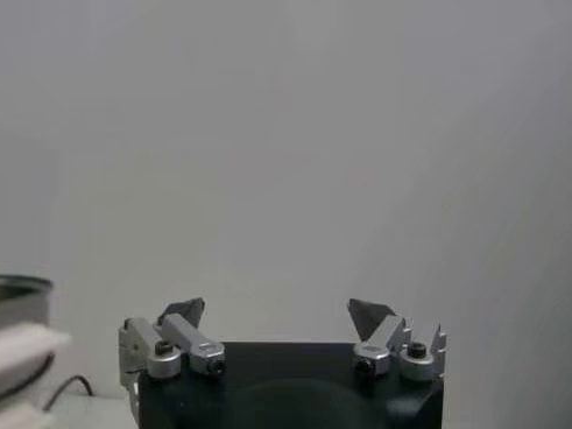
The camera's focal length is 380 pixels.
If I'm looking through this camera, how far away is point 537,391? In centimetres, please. 55.5cm
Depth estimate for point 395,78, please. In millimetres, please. 576mm
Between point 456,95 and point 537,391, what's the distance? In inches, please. 17.1in
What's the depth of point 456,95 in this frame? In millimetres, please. 570mm
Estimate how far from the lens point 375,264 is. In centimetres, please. 57.4cm
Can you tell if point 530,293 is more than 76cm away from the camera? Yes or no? no
